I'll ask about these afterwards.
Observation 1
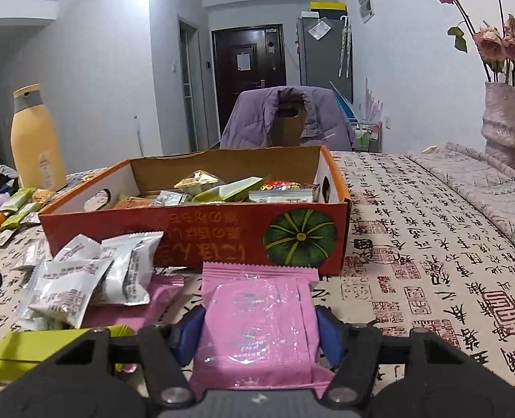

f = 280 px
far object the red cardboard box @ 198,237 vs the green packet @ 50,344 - the red cardboard box
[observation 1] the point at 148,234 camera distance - 23 cm
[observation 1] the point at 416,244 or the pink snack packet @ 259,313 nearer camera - the pink snack packet @ 259,313
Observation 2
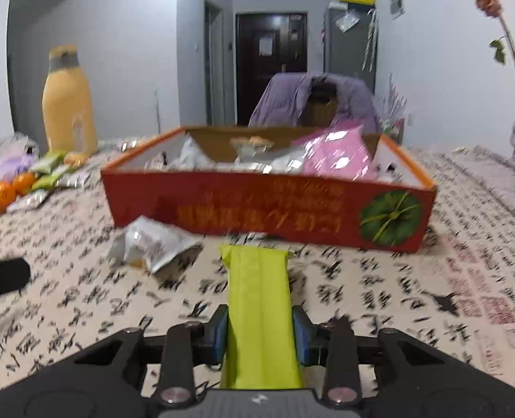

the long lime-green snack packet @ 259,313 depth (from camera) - 13 cm
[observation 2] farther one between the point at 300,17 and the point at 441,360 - the point at 300,17
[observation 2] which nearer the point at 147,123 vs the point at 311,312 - the point at 311,312
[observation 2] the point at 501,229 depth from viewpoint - 29 cm
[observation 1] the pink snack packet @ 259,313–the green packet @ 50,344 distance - 14 cm
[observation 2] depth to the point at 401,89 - 187 cm
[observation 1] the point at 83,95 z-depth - 257 cm
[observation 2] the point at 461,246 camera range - 26 cm
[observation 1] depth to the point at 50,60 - 239 cm
